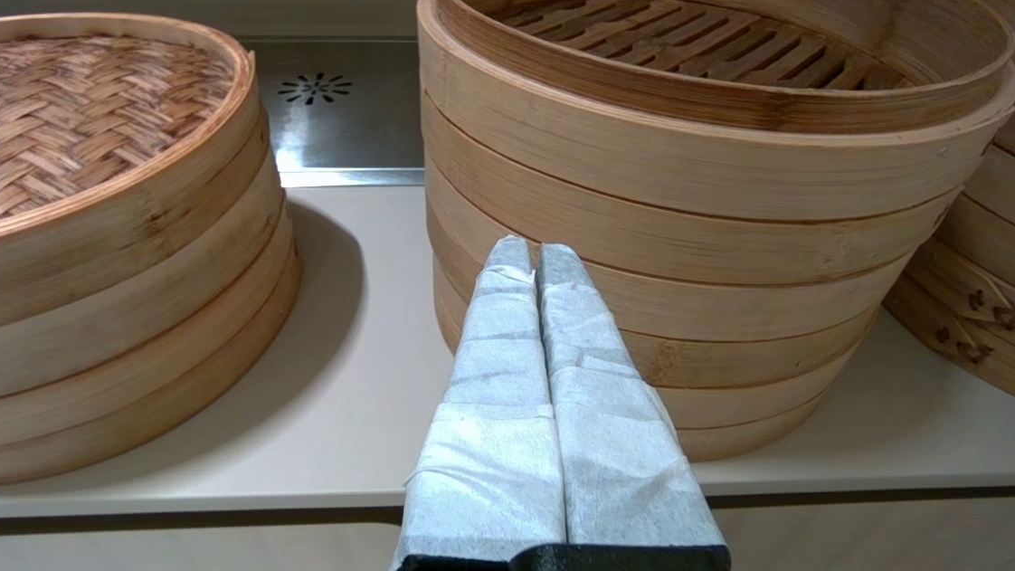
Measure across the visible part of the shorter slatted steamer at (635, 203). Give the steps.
Physical span ≈ 22.4 cm
Edge pixels: (428, 203), (950, 203)
Apparent span = 950 - 428 = 522 px
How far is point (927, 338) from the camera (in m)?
0.374
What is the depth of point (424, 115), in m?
0.276
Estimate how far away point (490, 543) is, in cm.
6.8
